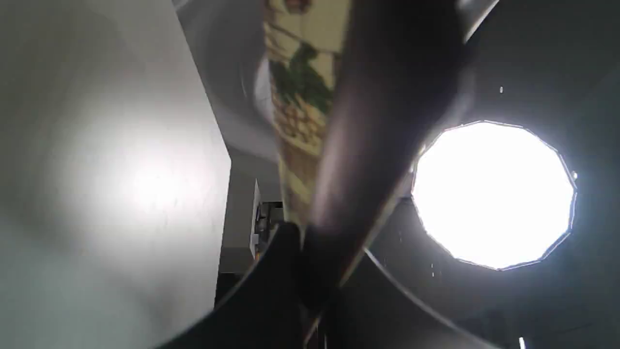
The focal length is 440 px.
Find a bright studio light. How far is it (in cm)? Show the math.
Pixel: (494, 190)
Opposite edges: (479, 264), (507, 125)
Size in pixels = √((507 - 479)² + (264 - 125)²) = 142 px
Physical size ≈ 85.3 cm
Depth = focal length × physical size / size in pixels = 440 × 85.3 / 142 = 264.3 cm
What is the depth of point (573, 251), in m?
4.08
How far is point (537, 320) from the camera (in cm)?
481.9
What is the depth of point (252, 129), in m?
2.21
